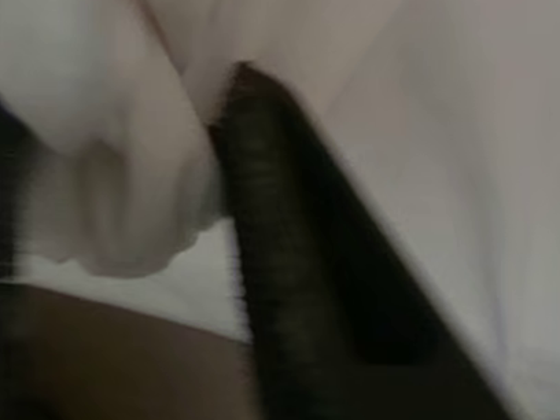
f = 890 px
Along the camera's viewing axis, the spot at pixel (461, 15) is 0.182 m out.
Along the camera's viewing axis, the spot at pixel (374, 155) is 0.187 m out.
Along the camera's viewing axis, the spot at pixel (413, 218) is 0.193 m out.
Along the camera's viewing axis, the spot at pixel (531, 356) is 0.209 m out.
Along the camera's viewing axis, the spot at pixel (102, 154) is 0.127 m out.
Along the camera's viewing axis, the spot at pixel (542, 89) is 0.187 m out.
